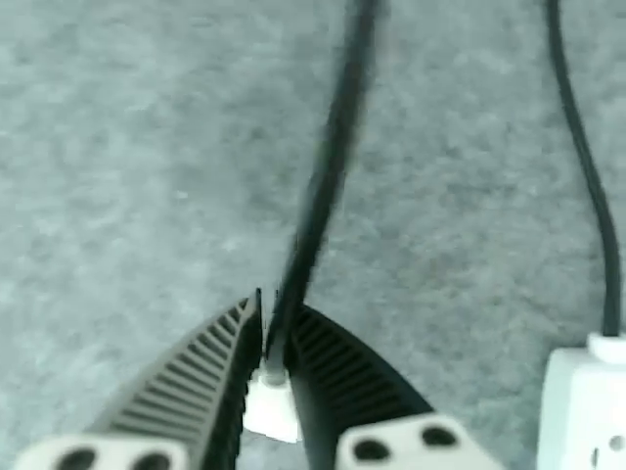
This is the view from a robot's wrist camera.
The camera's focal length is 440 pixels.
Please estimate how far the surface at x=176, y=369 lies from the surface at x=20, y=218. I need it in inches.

4.6

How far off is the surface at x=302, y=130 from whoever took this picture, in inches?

6.1

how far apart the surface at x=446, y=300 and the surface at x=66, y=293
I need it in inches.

5.9

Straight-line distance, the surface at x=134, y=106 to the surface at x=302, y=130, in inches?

2.4

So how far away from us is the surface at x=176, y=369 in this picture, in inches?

3.7

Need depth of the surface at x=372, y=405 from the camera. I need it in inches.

3.4

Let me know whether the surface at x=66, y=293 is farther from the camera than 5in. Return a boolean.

True

